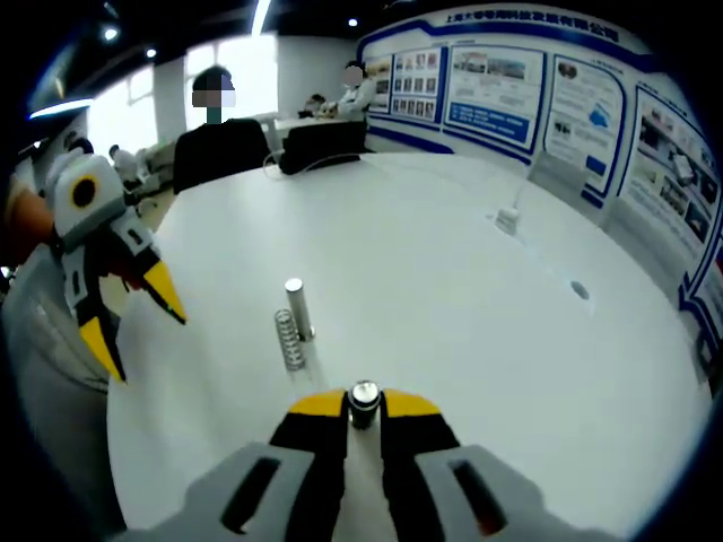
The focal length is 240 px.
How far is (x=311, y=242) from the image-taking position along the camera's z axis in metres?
0.293

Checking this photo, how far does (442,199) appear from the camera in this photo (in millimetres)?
431

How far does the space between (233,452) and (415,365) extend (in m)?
0.151

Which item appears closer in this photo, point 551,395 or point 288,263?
point 551,395

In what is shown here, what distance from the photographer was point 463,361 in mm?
175

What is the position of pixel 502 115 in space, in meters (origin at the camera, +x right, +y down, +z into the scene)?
(1.291, -1.548, 1.563)

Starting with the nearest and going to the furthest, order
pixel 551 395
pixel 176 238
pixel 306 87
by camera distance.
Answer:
pixel 551 395 → pixel 176 238 → pixel 306 87

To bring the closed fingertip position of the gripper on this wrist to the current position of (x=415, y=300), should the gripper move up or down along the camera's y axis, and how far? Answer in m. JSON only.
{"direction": "up", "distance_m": 0.041}

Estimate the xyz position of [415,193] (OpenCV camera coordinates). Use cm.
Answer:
(9.8, -16.9, 43.9)

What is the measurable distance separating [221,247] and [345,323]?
0.210 meters

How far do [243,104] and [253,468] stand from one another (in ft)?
15.256

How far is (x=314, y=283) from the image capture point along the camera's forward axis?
0.774ft

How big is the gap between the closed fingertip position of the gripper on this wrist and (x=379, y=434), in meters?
0.041

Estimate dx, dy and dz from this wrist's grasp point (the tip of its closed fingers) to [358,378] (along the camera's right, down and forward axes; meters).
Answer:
(-0.009, 0.011, 0.038)

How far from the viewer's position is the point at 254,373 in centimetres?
15.9

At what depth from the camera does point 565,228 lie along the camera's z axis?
42.1 centimetres

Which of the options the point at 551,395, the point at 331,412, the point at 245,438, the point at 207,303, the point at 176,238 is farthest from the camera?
the point at 176,238

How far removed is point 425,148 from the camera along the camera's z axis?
273.0 cm

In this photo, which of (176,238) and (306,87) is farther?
(306,87)

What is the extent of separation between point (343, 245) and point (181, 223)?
329mm

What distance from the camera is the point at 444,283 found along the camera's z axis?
245 mm

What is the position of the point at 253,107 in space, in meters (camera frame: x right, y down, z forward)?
(-1.941, -2.992, 2.991)

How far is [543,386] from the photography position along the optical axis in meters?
0.150

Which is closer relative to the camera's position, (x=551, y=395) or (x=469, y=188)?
(x=551, y=395)

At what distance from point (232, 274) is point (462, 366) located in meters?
0.252

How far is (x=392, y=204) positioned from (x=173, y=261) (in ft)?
1.175

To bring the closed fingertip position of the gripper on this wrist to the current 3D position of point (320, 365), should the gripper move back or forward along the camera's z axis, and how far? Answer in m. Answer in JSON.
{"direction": "forward", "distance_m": 0.045}
